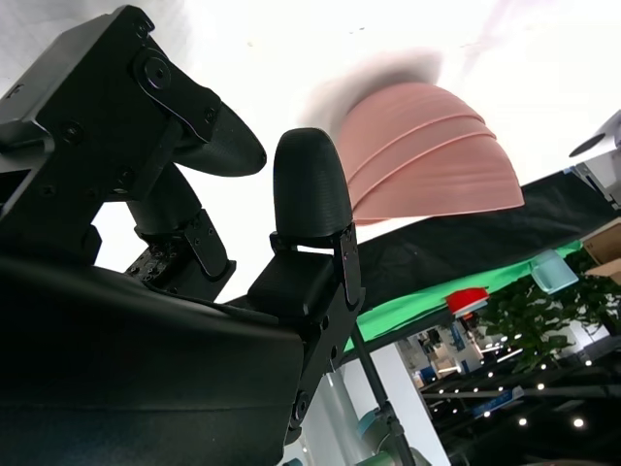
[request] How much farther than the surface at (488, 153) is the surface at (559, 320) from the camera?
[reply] Relative to the camera, the surface at (559, 320) is deeper than the surface at (488, 153) by 3.321m.
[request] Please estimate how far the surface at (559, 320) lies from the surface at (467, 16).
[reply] The vector from the surface at (559, 320) to the surface at (467, 16) has a length of 4.110m.
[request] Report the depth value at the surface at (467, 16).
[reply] The camera depth at the surface at (467, 16) is 0.255m.
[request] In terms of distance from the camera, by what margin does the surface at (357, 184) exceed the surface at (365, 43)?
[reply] The range offset of the surface at (357, 184) beyond the surface at (365, 43) is 0.037m.
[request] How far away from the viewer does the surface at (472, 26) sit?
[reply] The z-distance from the camera to the surface at (472, 26) is 0.266m.
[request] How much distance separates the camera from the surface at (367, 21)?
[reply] Relative to the camera, the surface at (367, 21) sits at a depth of 0.226m.
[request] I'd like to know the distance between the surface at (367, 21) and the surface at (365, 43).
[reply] Going straight from the surface at (367, 21) to the surface at (365, 43) covers 0.015m.
